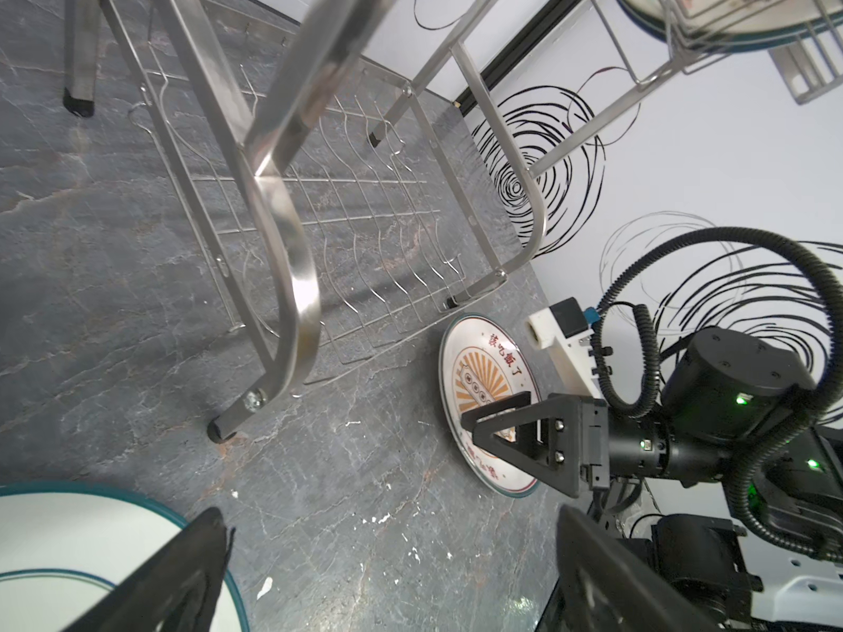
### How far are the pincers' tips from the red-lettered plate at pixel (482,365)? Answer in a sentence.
Measured from the fingertips, the red-lettered plate at pixel (482,365) is 14.4 in away.

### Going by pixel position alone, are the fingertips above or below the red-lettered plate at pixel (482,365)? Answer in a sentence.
The fingertips appear below the red-lettered plate at pixel (482,365) in the image.

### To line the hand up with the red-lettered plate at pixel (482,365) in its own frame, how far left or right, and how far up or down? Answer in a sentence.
The sideways and vertical offset from the gripper's axis to the red-lettered plate at pixel (482,365) is 4.6 in to the right and 6.2 in down.

